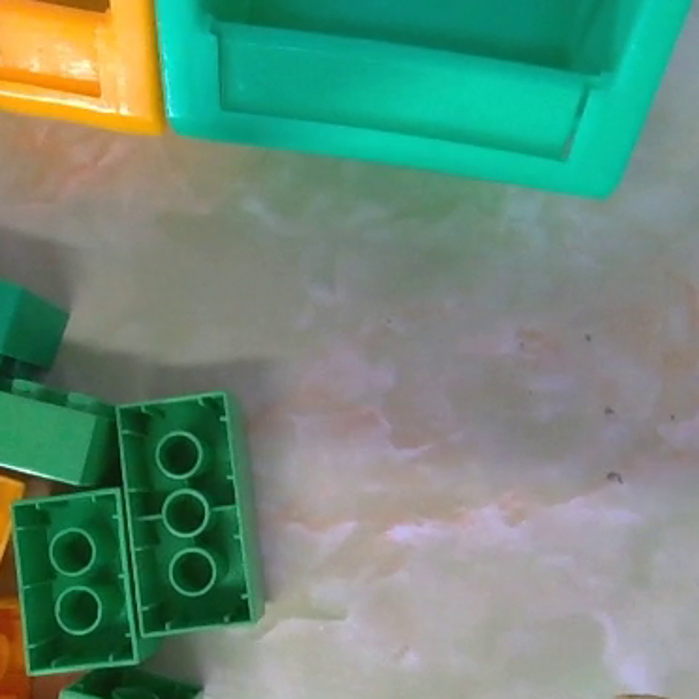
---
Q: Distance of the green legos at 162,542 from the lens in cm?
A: 20.4 cm.
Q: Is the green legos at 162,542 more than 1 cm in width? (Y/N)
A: Y.
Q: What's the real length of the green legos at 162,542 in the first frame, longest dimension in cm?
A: 6.4 cm.
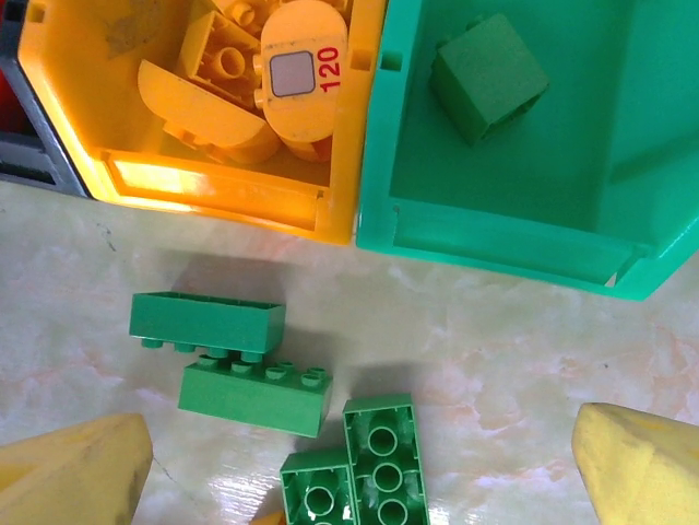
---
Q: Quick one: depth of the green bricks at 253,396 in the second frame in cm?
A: 18.4 cm.
